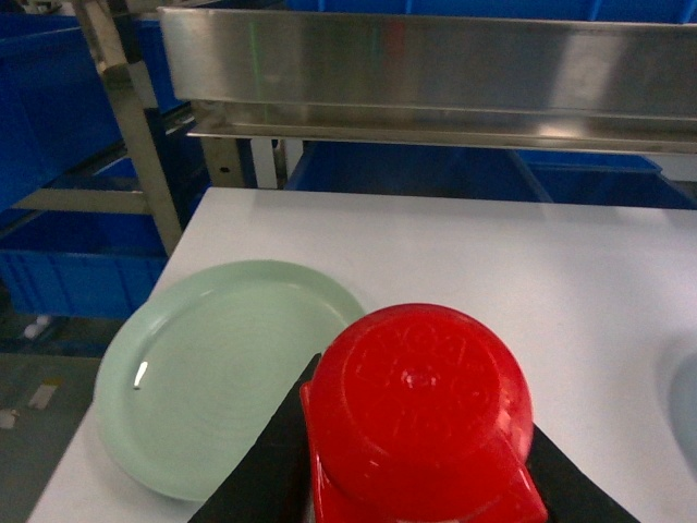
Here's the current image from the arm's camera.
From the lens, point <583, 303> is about 35.4 cm away.
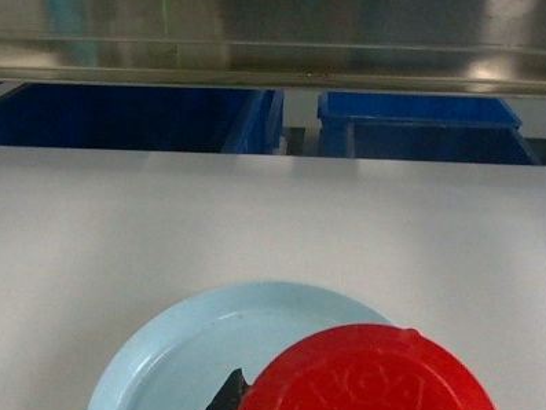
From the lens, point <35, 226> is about 41.5 cm away.
